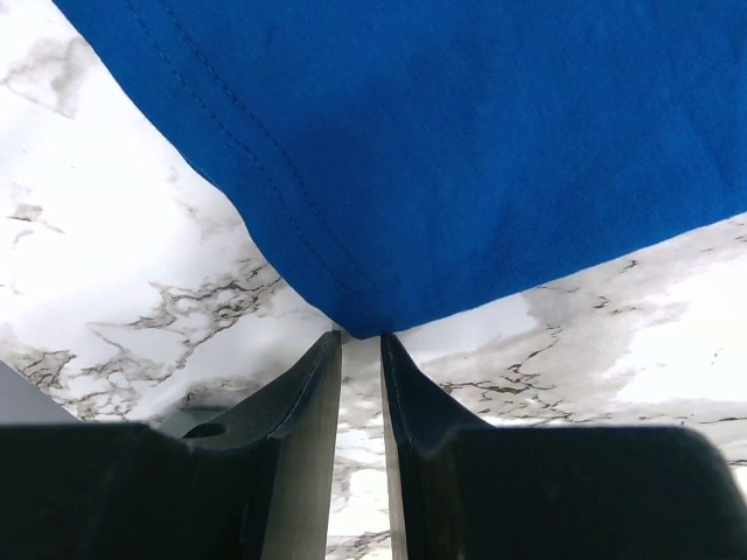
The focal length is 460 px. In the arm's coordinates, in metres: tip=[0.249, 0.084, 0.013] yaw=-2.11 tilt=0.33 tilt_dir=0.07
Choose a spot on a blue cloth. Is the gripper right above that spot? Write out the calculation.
Blue cloth: pixel (426, 158)
Going straight down, the gripper lands at: (358, 340)
Error right in the image ≈ 0.019 m
Error up in the image ≈ 0.064 m
Image right, in the arm's axes = (cos(yaw), sin(yaw)) = (cos(-2.11), sin(-2.11)) = (-0.513, -0.858)
Image up, in the arm's axes = (-sin(yaw), cos(yaw)) = (0.858, -0.513)
Move = error right * image right + error up * image up = 0.019 * (-0.513, -0.858) + 0.064 * (0.858, -0.513) = (0.045, -0.049) m
Target = tip + move = (0.249, 0.084) + (0.045, -0.049) = (0.294, 0.035) m
Distance to move = sqrt(0.045^2 + (-0.049)^2) = 0.067 m
Lined up (within 0.02 m)? 0.067 >= 0.02, so no
